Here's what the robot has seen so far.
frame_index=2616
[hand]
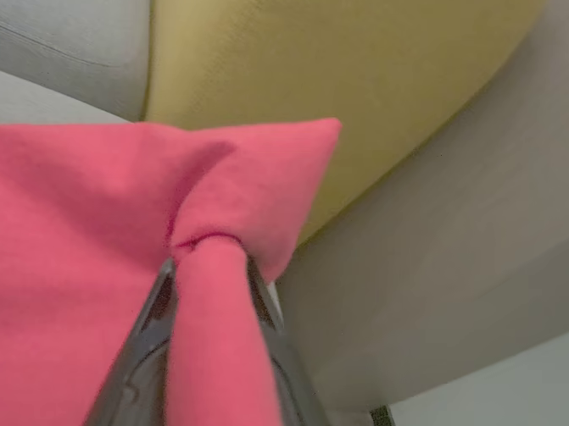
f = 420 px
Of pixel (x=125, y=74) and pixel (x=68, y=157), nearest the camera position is pixel (x=68, y=157).
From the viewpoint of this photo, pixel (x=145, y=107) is 510 mm away.
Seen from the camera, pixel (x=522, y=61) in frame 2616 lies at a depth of 515 mm.
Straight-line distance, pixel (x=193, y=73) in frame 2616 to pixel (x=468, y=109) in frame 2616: 326 mm.
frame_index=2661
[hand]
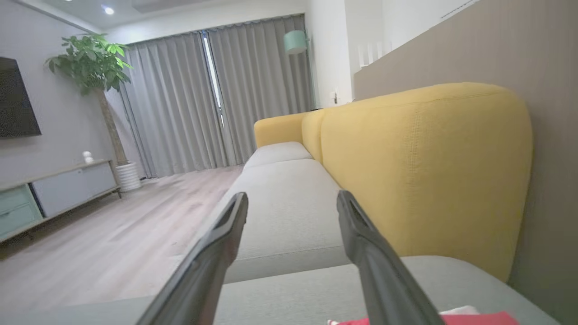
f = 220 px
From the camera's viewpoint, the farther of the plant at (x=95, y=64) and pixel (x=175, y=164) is pixel (x=175, y=164).
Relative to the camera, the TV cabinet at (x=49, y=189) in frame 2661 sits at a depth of 1826 mm.
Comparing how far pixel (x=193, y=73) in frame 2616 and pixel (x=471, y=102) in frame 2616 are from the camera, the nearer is pixel (x=193, y=73) in frame 2616.
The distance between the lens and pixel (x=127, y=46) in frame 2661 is 3195 mm.
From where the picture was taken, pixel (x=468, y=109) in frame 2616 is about 544 mm away.
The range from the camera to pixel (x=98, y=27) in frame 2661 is 3043 mm.
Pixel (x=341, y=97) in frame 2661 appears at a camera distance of 1989 mm.
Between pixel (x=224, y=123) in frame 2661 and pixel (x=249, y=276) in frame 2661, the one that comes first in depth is pixel (x=249, y=276) in frame 2661.
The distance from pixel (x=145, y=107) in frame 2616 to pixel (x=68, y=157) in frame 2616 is 436 mm.
